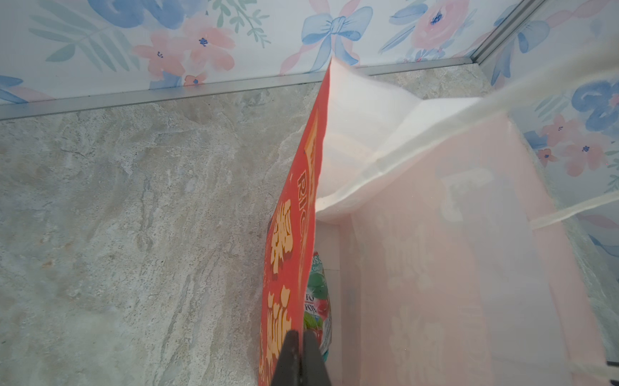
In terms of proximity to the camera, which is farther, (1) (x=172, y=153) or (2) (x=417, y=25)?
(2) (x=417, y=25)

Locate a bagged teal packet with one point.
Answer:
(318, 300)

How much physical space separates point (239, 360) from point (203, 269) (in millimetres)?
117

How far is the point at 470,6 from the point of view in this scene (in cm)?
55.7

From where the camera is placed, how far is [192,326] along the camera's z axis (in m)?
0.288

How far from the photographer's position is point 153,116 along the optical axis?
0.373 m

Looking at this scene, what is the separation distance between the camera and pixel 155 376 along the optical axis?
26.0 centimetres

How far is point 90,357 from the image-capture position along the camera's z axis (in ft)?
0.823

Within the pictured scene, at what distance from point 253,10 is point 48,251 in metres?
0.406

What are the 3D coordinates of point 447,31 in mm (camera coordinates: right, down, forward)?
(327, -356, 596)

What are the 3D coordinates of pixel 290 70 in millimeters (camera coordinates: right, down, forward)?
(-41, -231, 497)

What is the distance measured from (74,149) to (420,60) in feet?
2.410

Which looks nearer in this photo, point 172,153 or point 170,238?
point 170,238

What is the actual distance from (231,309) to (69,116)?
345 millimetres

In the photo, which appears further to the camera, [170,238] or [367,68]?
[367,68]

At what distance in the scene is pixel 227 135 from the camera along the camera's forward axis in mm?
398

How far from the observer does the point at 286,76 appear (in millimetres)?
483

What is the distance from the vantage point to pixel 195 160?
1.203ft
